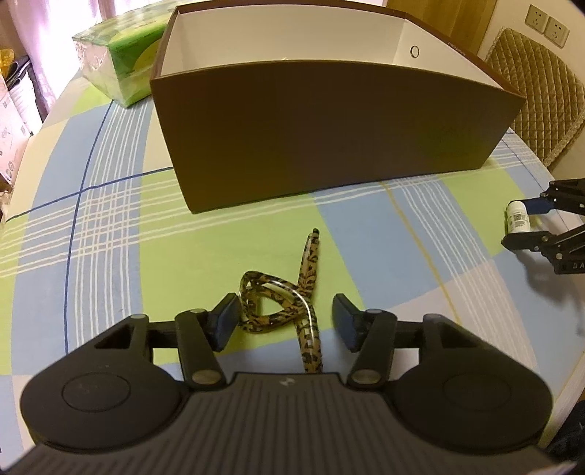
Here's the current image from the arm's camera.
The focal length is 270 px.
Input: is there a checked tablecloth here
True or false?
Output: True
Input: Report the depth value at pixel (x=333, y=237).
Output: 20.6 centimetres
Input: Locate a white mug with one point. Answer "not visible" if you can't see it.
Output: not visible
